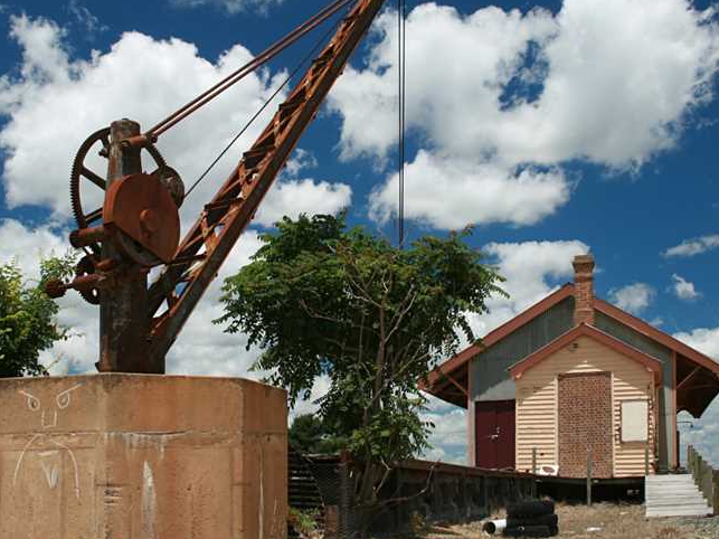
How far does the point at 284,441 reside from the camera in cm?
1270

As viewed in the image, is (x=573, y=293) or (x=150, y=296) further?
(x=573, y=293)

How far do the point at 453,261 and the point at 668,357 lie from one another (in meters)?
14.1

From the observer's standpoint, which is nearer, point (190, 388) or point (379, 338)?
point (190, 388)

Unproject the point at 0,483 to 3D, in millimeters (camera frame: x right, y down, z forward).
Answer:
(-3716, 2218, 10988)

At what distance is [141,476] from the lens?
35.1ft

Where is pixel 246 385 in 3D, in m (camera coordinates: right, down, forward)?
(-1.21, 1.24, 11.41)

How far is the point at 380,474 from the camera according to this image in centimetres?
1715

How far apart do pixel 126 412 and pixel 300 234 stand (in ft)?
30.3

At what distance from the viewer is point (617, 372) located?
28122 millimetres

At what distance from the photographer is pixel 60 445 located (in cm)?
1080

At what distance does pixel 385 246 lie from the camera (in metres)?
18.4

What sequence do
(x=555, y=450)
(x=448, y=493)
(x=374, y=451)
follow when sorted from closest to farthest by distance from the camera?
(x=374, y=451)
(x=448, y=493)
(x=555, y=450)

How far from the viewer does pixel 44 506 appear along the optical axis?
10756 millimetres

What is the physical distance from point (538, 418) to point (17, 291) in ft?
59.7

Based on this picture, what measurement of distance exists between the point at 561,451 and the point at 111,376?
19872 millimetres

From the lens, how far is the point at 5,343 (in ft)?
44.7

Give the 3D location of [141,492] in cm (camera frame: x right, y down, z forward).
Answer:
(-218, 223, 1068)

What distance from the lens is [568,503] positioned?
2811 cm

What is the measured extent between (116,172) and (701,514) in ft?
48.0

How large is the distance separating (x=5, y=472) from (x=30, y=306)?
3297 mm

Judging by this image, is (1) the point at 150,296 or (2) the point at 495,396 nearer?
(1) the point at 150,296

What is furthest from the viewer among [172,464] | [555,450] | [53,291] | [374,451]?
[555,450]
